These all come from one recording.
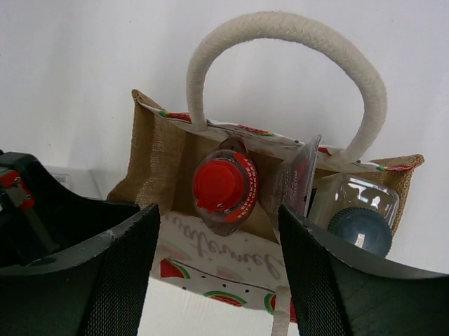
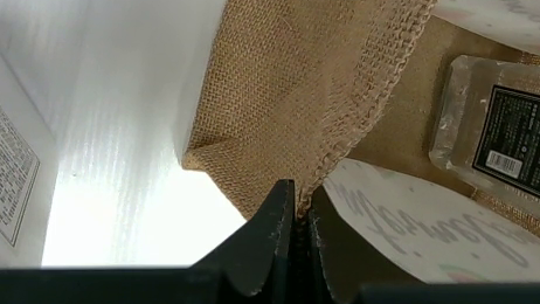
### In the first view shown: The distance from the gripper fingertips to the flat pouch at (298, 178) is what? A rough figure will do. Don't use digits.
Five centimetres

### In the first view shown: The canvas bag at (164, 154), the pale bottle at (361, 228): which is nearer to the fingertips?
The pale bottle

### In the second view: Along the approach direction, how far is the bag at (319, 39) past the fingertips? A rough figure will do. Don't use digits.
Six centimetres

